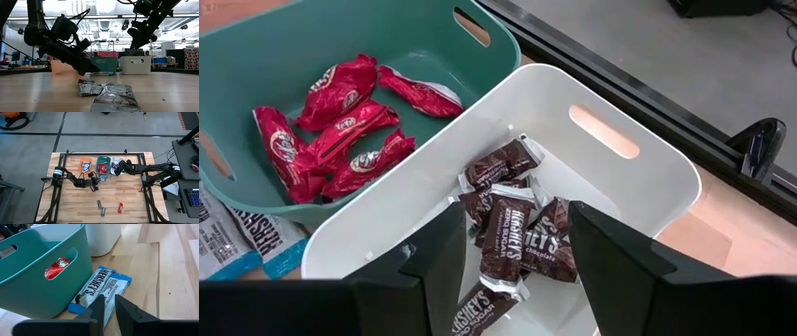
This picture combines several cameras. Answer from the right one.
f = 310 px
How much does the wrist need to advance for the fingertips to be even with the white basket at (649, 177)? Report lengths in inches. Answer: 3.7 in
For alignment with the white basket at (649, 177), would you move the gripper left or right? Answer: Right
